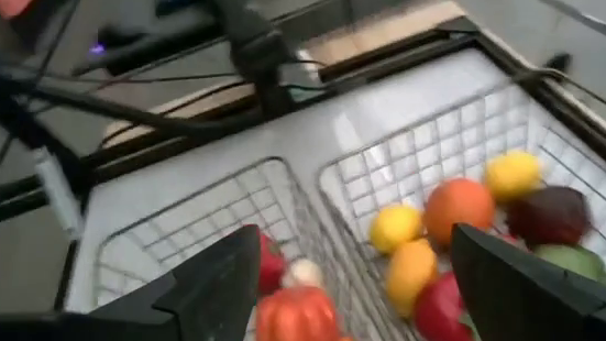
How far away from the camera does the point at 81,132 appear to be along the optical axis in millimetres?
648

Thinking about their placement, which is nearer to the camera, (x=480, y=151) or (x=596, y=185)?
(x=596, y=185)

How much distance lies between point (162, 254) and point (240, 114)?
0.27 meters

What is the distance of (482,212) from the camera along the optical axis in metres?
0.35

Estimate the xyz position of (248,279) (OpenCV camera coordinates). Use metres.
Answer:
(-0.014, 0.028, 0.091)

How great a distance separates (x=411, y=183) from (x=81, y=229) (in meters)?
0.53

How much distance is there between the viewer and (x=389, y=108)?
0.58 meters

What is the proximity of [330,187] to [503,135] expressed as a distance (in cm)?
25.0

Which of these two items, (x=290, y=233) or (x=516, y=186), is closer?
(x=516, y=186)

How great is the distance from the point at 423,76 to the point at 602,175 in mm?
305

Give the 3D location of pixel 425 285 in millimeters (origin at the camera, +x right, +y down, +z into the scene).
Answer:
(118, 111, 333)

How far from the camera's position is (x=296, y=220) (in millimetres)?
482

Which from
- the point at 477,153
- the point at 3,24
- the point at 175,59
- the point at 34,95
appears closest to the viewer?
the point at 477,153

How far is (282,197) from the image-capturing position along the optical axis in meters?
0.52

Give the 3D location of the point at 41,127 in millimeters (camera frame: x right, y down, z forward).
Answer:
(-402, -66, 572)

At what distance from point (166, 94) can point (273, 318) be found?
607 mm

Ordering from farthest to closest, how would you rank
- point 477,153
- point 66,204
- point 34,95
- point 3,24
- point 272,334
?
point 3,24
point 66,204
point 34,95
point 477,153
point 272,334

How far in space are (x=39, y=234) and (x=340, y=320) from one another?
0.54m

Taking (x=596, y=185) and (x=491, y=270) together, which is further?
(x=596, y=185)

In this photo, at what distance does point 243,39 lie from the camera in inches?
20.90

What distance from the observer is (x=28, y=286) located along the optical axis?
1.783ft

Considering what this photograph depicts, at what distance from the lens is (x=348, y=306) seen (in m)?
0.39

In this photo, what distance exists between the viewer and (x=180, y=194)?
58.1cm
